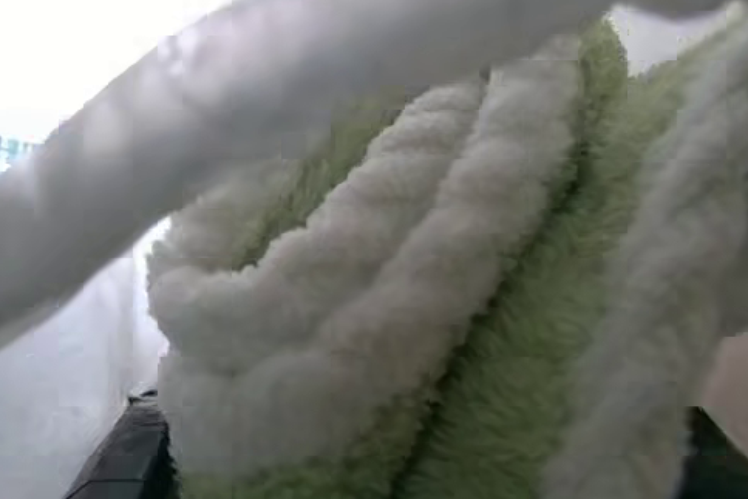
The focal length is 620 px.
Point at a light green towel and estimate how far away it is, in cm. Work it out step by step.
Location: (424, 427)
Endpoints: (170, 343), (719, 343)
Size in the image = 719 - 170 = 549 px
Actual size ~ 5.3 cm
Depth = focal length * actual size / size in the image = 620 * 5.3 / 549 = 6.0 cm
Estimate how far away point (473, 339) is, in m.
0.062
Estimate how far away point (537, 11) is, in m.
0.068
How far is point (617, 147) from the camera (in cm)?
6.4
